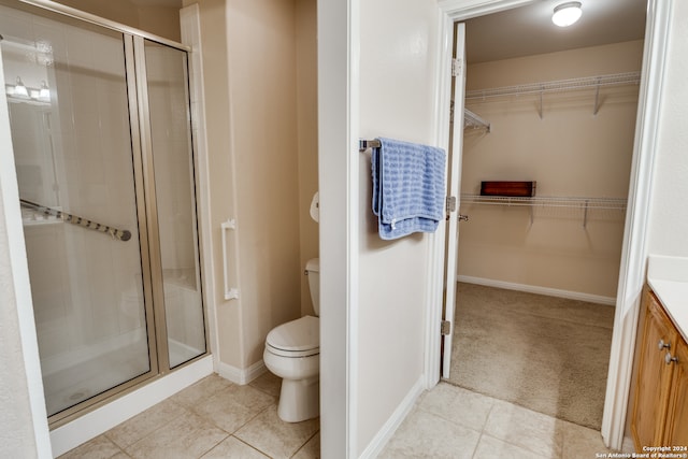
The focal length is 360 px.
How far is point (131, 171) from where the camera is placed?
1981 millimetres

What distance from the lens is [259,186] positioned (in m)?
2.22

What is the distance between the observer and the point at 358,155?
1314mm

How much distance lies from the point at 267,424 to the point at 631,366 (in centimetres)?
175

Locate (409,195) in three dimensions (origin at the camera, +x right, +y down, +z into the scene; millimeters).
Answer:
(275, -146, 1533)

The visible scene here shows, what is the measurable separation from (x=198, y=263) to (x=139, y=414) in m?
0.87

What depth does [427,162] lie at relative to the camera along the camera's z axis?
5.54 feet

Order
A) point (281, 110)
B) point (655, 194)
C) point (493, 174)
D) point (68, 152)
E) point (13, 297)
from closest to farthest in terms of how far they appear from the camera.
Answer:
point (13, 297) → point (655, 194) → point (68, 152) → point (281, 110) → point (493, 174)

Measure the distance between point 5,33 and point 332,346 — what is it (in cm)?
205

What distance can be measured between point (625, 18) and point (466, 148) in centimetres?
171

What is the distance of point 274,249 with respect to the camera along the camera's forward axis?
93.7 inches

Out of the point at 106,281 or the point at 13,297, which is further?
the point at 106,281

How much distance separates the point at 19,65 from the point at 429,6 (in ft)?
6.62

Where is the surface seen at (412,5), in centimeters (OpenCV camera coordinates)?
(31, -102, 165)

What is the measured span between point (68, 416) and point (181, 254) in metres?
0.96

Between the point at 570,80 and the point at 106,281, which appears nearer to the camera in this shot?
the point at 106,281

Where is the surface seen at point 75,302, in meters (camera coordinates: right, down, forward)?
(-1.49, 0.41, 2.02)

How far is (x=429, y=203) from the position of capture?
67.9 inches

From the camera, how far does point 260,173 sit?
7.29 feet

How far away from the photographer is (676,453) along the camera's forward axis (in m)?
1.10

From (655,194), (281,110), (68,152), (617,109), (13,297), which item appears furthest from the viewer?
(617,109)

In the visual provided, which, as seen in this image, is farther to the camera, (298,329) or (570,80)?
(570,80)

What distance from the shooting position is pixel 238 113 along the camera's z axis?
204 centimetres
